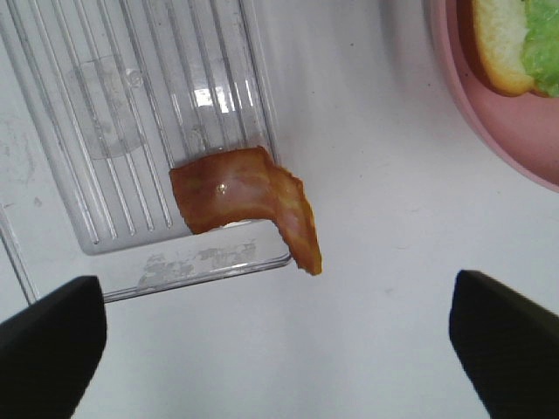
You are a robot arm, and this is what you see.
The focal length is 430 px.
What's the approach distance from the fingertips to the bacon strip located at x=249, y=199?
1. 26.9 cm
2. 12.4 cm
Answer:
2. 12.4 cm
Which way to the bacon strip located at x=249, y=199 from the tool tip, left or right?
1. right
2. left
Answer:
2. left
